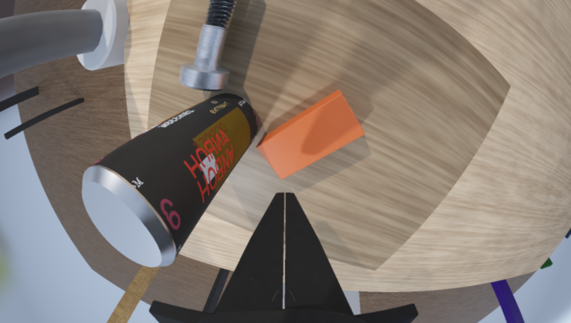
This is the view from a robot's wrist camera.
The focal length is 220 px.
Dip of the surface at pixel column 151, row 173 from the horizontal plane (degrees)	90
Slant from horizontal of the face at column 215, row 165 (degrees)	90
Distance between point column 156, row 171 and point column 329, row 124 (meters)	0.117
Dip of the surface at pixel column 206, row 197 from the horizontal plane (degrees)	90
